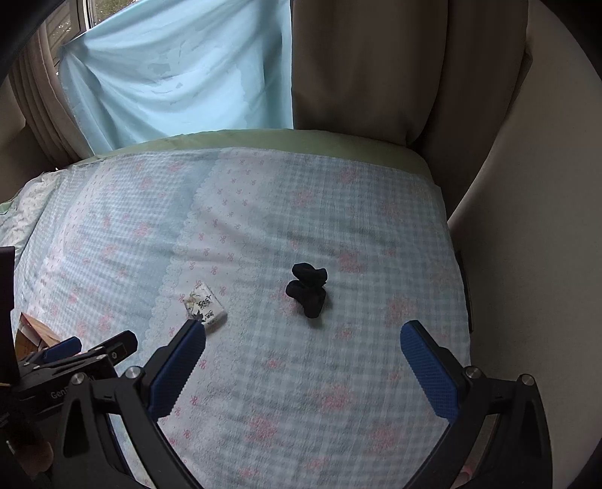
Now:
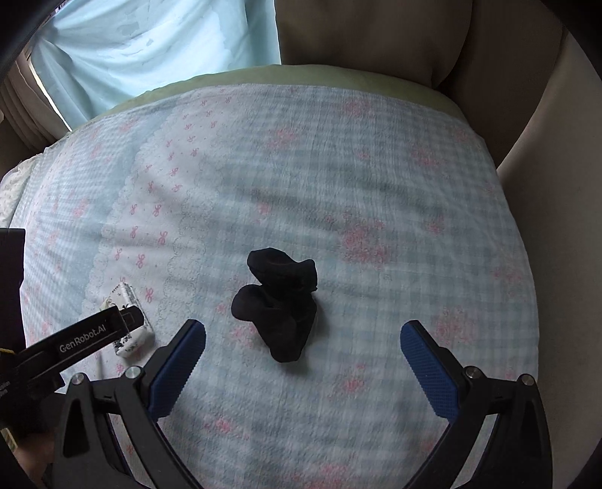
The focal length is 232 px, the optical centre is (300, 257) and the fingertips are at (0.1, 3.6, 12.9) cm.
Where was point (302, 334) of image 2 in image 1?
[320, 302]
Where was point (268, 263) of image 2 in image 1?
[304, 269]
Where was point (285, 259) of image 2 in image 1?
[311, 268]
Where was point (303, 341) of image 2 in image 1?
[320, 307]
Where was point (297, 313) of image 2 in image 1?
[318, 293]
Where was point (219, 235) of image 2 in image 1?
[270, 257]
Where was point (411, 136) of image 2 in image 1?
[381, 196]
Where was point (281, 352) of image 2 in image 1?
[310, 311]
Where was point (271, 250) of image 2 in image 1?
[305, 263]
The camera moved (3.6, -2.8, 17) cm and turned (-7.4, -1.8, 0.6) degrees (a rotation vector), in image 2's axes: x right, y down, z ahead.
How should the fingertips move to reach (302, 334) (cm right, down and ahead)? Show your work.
In image 1: (320, 302)
Lens distortion: small
Without the rotation = (320, 302) rotated by (7.4, 1.8, -0.6) degrees = (327, 271)
Shift in y = 271 - 334 = -63 px
Pixels from centre = 271 - 257 = 14 px
Depth = (focal length · move down - pixels from centre · move ahead) / shift = (232 · (-2.8) - 14 · 17) / (-63) = (-649.6 - 238) / (-63) = -887.6 / (-63) = 14.1 cm
Right of the camera ≈ 0.1 cm
Down from the camera ≈ 4.9 cm
Offset = (right, down, depth) - fingertips = (0.1, 4.9, 14.1) - (0.1, 3.6, 12.9) = (0.0, 1.3, 1.2) cm
Between the fingers? maybe
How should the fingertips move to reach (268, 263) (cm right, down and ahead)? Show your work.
In image 1: (304, 269)
Lens distortion: small
Without the rotation = (304, 269) rotated by (7.4, 1.8, -0.6) degrees = (311, 239)
Shift in x = 311 - 268 = 43 px
Pixels from centre = 311 - 300 = 11 px
Depth = (focal length · move right - pixels from centre · move ahead) / shift = (232 · 3.6 - 11 · 17) / 43 = (835.2 - 187) / 43 = 648.2 / 43 = 15.1 cm
Right of the camera = (x - centre x) · depth / focal length = (268 - 300) · 15.1 / 232 = -2.1 cm
Down from the camera = (y - centre y) · depth / focal length = (263 - 257) · 15.1 / 232 = 0.4 cm
Offset = (right, down, depth) - fingertips = (-2.1, 0.4, 15.1) - (0.1, 3.6, 12.9) = (-2.2, -3.2, 2.2) cm
Between the fingers? no
